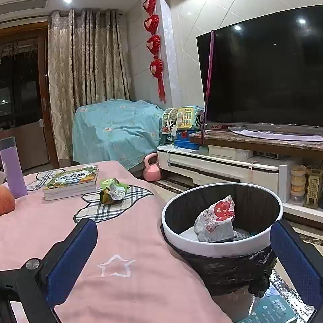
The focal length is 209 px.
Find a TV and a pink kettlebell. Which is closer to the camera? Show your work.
TV: at (285, 70), depth ≈ 101.1 cm
Pink kettlebell: at (151, 167), depth ≈ 191.1 cm
Compare the depths: 101.1 < 191.1
Closer to the camera: TV
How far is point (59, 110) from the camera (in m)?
2.150
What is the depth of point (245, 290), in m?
0.252
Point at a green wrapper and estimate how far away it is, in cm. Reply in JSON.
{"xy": [112, 190], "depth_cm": 45.0}
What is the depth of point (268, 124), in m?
1.204
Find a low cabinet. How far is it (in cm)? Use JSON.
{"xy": [245, 164], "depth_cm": 117.1}
